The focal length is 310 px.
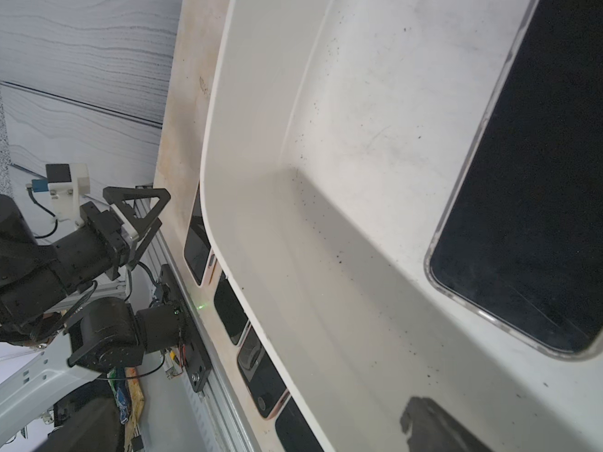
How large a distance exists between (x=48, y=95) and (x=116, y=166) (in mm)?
146

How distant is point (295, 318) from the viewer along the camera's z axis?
19.5 cm

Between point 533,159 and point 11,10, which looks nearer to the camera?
point 533,159

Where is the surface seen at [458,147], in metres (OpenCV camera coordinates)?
(0.084, -0.040, 0.182)

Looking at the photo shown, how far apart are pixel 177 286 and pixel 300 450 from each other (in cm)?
29.0

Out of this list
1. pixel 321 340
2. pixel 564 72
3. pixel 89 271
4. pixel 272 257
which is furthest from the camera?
pixel 89 271

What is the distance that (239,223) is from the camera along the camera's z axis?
0.23m

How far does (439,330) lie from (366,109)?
0.14 meters

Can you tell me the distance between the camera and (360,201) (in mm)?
227

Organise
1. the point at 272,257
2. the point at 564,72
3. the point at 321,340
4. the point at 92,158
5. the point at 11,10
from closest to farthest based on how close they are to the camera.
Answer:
the point at 564,72 < the point at 321,340 < the point at 272,257 < the point at 11,10 < the point at 92,158

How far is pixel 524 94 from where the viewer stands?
0.16m

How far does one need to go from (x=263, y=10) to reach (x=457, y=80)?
12.0 centimetres

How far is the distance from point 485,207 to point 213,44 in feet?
1.10

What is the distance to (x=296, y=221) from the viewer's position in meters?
0.25

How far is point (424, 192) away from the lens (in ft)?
0.64

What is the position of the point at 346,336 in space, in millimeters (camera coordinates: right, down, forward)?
(26, 64, 197)

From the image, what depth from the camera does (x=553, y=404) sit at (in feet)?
0.53

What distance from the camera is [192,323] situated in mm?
434

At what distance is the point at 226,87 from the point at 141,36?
14.30 inches

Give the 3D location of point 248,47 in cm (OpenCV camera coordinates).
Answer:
(-3.6, -10.9, 20.1)

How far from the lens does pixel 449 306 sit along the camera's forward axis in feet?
0.62
